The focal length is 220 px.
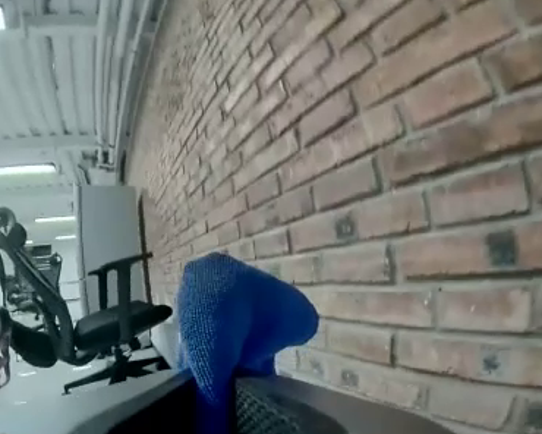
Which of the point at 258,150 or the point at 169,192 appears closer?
the point at 258,150

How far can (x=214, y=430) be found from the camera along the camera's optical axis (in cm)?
7.0

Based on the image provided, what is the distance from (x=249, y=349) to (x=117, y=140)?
10.196 ft

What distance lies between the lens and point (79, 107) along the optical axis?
2.051m

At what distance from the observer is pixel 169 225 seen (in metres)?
1.081

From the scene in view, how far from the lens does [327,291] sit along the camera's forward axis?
0.358m

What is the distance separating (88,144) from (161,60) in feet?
7.724

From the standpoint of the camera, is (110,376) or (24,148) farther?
(24,148)

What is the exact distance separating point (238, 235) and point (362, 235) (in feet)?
1.087

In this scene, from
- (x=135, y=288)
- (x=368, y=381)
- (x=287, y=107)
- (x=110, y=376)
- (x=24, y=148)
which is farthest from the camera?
(x=24, y=148)

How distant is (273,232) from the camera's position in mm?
466

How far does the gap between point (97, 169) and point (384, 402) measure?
4.178 meters

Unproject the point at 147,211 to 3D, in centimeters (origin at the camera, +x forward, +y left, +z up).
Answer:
(159.6, 97.4, 7.0)

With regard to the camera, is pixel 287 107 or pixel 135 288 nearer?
pixel 287 107

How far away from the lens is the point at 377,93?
11.65 inches

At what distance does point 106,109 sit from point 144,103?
2.405 ft

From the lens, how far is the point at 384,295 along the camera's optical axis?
0.944 ft

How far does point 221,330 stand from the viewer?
0.088 metres

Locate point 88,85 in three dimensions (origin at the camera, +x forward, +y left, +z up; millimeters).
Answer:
(1837, 1893, 1599)

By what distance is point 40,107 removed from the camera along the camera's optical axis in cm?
171.2

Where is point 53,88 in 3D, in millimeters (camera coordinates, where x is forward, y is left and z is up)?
(1615, 2246, 1602)

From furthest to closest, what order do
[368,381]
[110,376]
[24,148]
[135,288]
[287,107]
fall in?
[24,148]
[135,288]
[110,376]
[287,107]
[368,381]

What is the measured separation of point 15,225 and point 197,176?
786 millimetres
